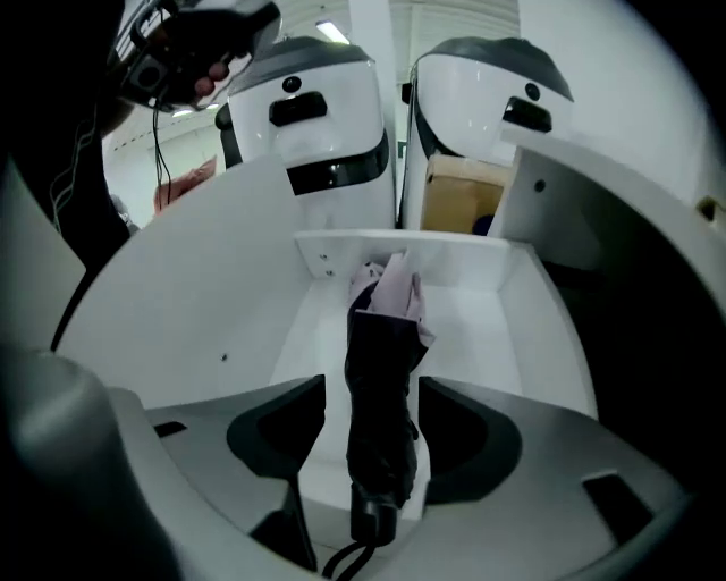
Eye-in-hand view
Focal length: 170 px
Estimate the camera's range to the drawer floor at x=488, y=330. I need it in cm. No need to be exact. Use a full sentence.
Seen from the camera, the drawer floor at x=488, y=330 lies at a depth of 18 centimetres.
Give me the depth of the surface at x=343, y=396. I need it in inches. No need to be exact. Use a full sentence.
The surface at x=343, y=396 is at a depth of 6 inches.
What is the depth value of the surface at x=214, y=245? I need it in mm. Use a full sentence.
From the lens, the surface at x=214, y=245 is about 112 millimetres away.
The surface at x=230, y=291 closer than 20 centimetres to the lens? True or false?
True.
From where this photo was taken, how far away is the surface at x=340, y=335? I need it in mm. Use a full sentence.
The camera is separated from the surface at x=340, y=335 by 197 millimetres.
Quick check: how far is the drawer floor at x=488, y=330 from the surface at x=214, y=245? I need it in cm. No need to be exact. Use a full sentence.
The estimated distance from the surface at x=214, y=245 to the drawer floor at x=488, y=330 is 30 centimetres.
